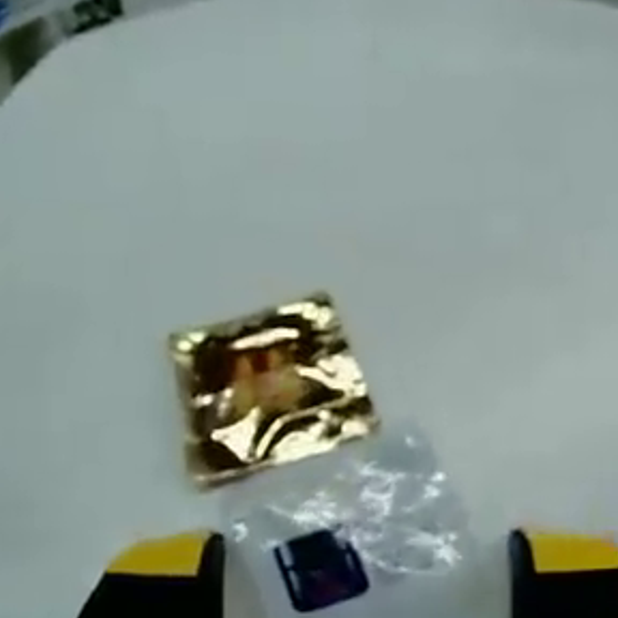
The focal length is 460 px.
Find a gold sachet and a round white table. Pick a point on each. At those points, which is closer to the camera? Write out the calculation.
Gold sachet: pixel (267, 389), depth ≈ 15.4 cm
Round white table: pixel (481, 177), depth ≈ 22.9 cm
Depths: 15.4 < 22.9
Closer to the camera: gold sachet
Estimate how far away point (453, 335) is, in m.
0.166
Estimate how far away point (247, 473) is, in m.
0.136
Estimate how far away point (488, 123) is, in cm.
26.8
